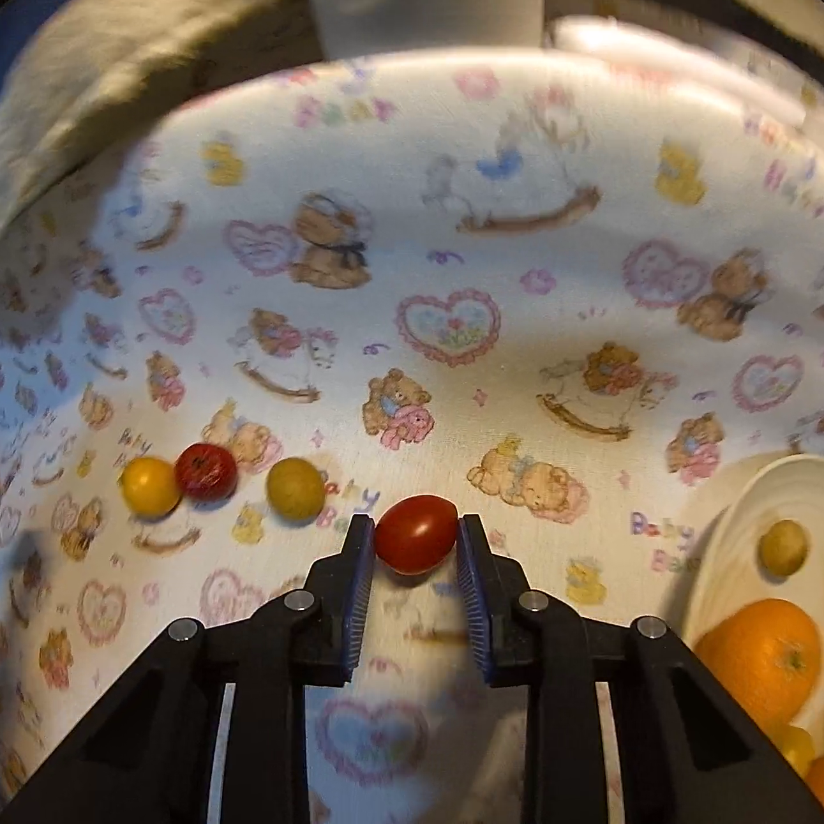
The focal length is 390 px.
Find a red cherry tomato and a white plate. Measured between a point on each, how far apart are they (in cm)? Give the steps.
Red cherry tomato: pixel (416, 534), depth ≈ 11.3 cm
White plate: pixel (735, 537), depth ≈ 11.0 cm
Offset across the image ≈ 12.5 cm
Depth offset = 11.3 - 11.0 = 0.3 cm
Distance = √(offset across the image² + depth offset²) = √(12.5² + 0.3²) = 12.5 cm
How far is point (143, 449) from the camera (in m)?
0.18
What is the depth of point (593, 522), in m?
0.14
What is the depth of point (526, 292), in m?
0.11
